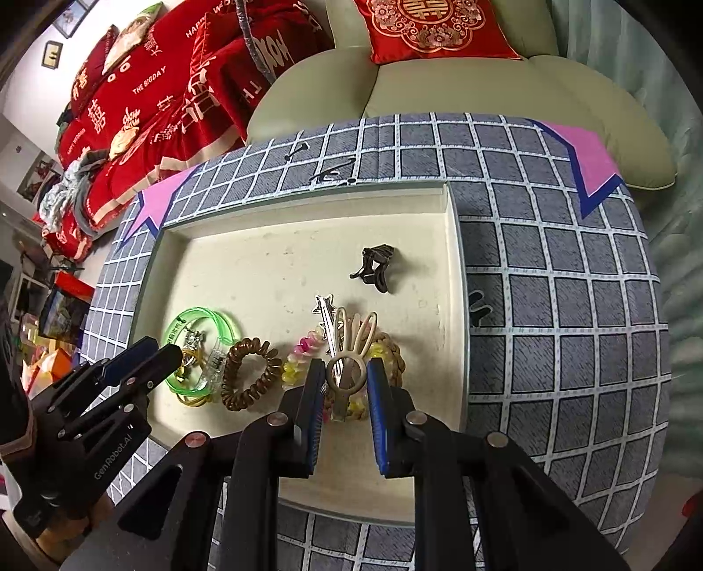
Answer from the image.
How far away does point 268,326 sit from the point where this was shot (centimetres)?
20.0cm
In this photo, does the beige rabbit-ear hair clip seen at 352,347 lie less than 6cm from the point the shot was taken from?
no
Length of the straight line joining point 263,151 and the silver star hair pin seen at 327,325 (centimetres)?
25.1cm
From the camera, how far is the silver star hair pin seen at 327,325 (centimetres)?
16.5cm
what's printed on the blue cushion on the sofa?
the cushion is red, with a gold round design
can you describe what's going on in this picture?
a gripper is reaching over a shallow tray that holds hair ties, hair clips and other small accessories. the tray sits on a covered table in what looks like a living room, with a green sofa behind it and red fabric draped over furniture on the left.
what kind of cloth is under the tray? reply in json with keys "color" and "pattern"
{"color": "grey", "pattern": "checked grid with white lines"}
